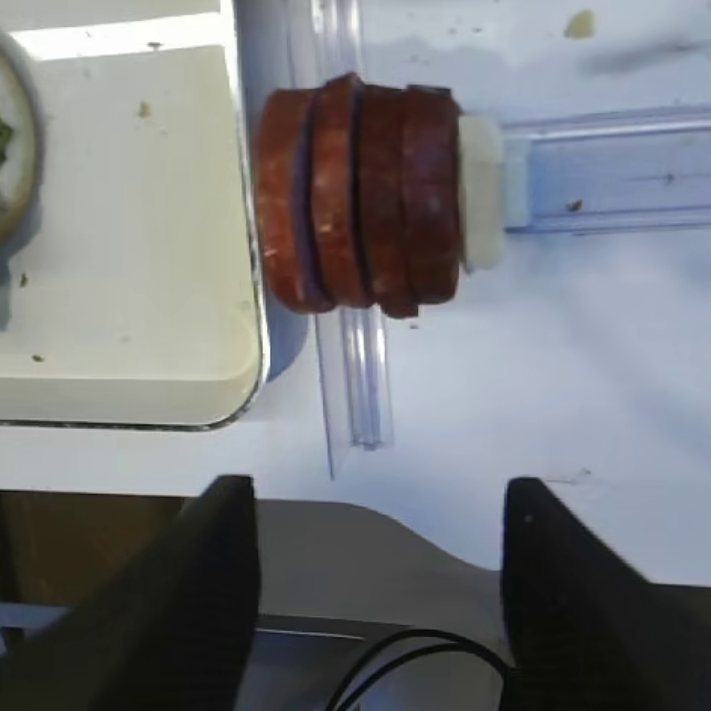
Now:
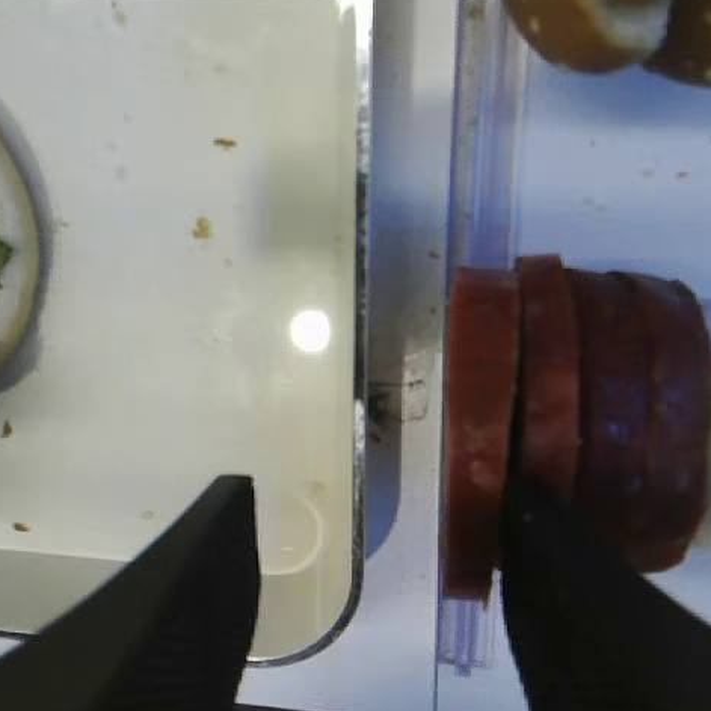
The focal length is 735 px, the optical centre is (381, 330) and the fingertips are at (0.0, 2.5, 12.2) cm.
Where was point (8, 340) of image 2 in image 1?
[15, 201]
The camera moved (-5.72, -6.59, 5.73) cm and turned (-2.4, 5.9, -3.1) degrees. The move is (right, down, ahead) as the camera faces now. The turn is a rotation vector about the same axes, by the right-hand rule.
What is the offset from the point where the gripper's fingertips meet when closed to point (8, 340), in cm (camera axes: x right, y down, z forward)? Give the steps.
Same point in image 1: (15, 201)
Lens distortion: small
With the camera's turn undone = (15, 201) rotated by (2.4, -5.9, 3.1) degrees = (-80, 137)
Disparity in y = 137 - 340 = -203 px
Pixels from centre = 137 - 330 = -193 px
Depth = (focal length * move down - pixels from centre * move ahead) / disparity = (735 * (-6.59) - (-193) * 5.73) / (-203) = (-4843.65 - (-1105.89)) / (-203) = -3737.76 / (-203) = 18.4 cm
Right of the camera = (x - centre x) * depth / focal length = (8 - 381) * 18.4 / 735 = -9.3 cm
Down from the camera = (y - centre y) * depth / focal length = (340 - 330) * 18.4 / 735 = 0.3 cm
From the fingertips = (right, down, depth) - fingertips = (-9.3, 0.3, 18.4) - (0.0, 2.5, 12.2) = (-9.3, -2.2, 6.2) cm
Is that point where the fingertips would close? no
